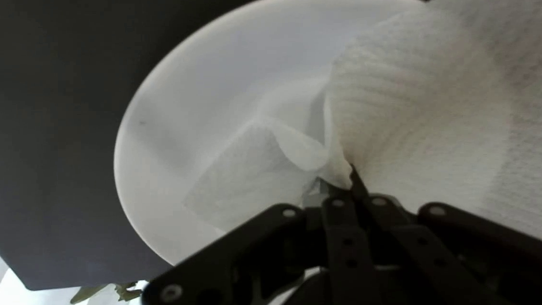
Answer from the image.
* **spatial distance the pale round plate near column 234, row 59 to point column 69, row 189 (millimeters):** 106
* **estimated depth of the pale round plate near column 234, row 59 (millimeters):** 128
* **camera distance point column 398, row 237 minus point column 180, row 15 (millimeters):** -21
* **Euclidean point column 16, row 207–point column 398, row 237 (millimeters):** 177
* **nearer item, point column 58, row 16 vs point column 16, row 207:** point column 58, row 16
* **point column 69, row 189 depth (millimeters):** 169
